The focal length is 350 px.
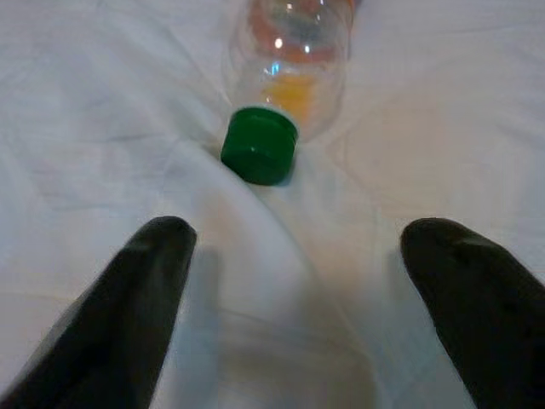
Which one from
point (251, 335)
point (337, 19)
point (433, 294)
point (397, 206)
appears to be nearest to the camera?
point (433, 294)

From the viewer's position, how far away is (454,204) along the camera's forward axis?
0.142m

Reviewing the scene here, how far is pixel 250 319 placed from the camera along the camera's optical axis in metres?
0.122

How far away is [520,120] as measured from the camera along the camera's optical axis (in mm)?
161

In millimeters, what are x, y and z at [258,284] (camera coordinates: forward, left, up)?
(128, 5, -30)

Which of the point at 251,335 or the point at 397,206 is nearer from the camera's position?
the point at 251,335

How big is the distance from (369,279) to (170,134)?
0.358 ft

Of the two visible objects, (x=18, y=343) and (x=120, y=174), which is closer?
(x=18, y=343)

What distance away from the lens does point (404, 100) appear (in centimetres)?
17.1

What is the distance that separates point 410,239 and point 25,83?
8.25 inches

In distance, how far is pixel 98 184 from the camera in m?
0.154

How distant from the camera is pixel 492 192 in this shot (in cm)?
14.4

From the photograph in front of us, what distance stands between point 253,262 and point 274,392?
44mm

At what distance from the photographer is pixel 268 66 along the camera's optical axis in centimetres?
17.4

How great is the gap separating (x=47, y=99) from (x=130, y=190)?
81 mm

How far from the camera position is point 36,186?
6.13 inches

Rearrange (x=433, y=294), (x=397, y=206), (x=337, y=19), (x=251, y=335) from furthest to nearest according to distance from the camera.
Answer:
(x=337, y=19)
(x=397, y=206)
(x=251, y=335)
(x=433, y=294)

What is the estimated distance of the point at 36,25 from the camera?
212 millimetres

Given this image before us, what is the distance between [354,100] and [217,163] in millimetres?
76

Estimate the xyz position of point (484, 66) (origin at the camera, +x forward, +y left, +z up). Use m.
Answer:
(0.178, -0.110, 0.070)

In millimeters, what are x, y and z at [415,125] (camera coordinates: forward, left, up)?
(164, -68, 36)

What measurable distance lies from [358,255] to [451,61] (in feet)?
0.401

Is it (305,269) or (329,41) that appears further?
(329,41)
